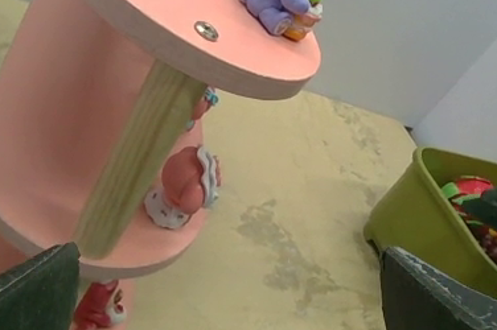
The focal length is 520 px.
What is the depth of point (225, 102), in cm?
94.0
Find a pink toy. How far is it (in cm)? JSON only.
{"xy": [189, 186], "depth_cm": 35.4}
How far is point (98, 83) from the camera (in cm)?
45.9
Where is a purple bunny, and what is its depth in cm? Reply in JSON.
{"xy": [275, 1], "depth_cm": 29.6}
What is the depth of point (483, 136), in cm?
118.2
